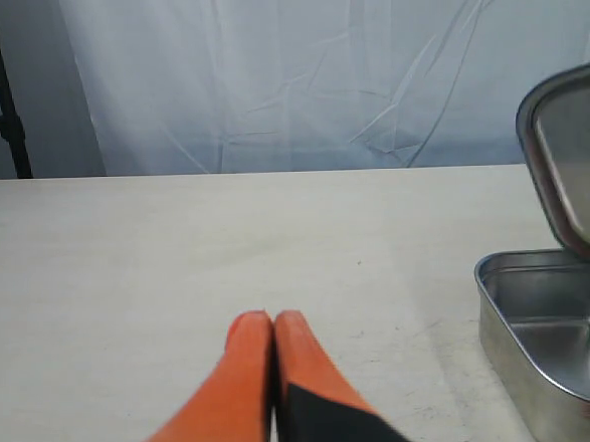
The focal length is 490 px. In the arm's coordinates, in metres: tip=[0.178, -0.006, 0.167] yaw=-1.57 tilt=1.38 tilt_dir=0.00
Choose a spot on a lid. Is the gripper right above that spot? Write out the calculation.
Lid: pixel (553, 118)
Where the gripper would land: below the image
Offset right in the image ≈ 0.109 m
Offset up in the image ≈ 0.100 m
Image right, in the arm's axes = (cos(yaw), sin(yaw)) = (cos(-1.57), sin(-1.57)) = (0.001, -1.000)
Image up, in the arm's axes = (-sin(yaw), cos(yaw)) = (1.000, 0.001)
Move = offset right * image right + offset up * image up = 0.109 * (0.001, -1.000) + 0.100 * (1.000, 0.001) = (0.100, -0.109) m
New position = tip + move = (0.178, -0.006) + (0.100, -0.109) = (0.278, -0.115) m
Distance to move = sqrt(0.100^2 + (-0.109)^2) = 0.148 m
Lined up (within 0.02 m)? 0.148 >= 0.02, so no
